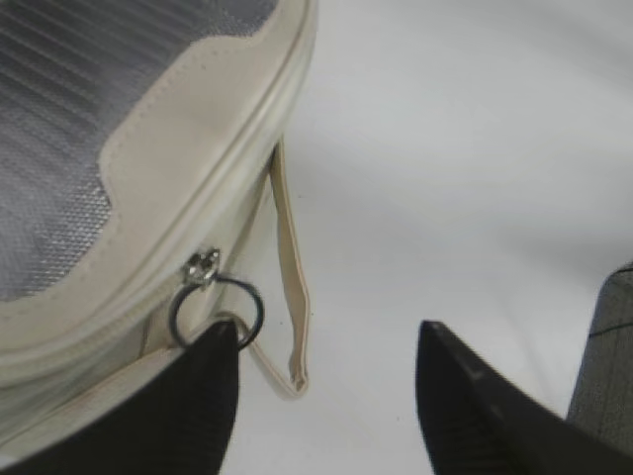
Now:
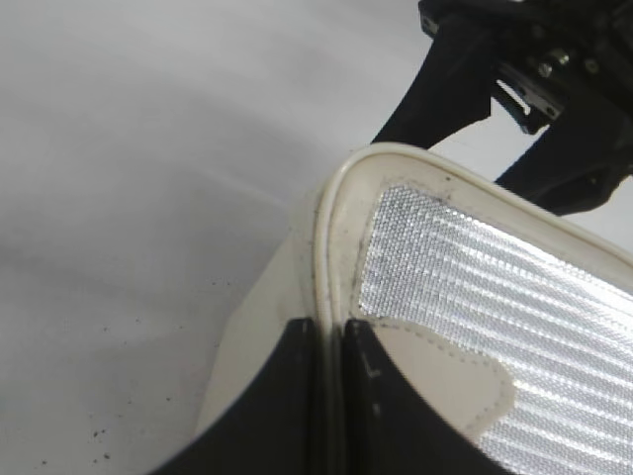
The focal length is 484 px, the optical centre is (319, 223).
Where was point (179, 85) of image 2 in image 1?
out of view
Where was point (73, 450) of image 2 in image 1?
out of view
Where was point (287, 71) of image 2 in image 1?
out of view
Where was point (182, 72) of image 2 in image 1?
out of view
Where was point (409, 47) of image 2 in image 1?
out of view
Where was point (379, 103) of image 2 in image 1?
out of view
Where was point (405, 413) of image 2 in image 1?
on the gripper
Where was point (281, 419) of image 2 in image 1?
on the gripper
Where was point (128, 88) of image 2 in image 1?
out of view
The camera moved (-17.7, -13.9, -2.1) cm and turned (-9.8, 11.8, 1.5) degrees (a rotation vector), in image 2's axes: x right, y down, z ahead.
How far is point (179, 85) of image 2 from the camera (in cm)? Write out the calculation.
Same point in image 1: out of view, so can't triangulate
Depth: about 27.0 cm
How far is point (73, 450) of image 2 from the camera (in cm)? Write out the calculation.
Same point in image 1: out of view, so can't triangulate
Depth: about 20.1 cm
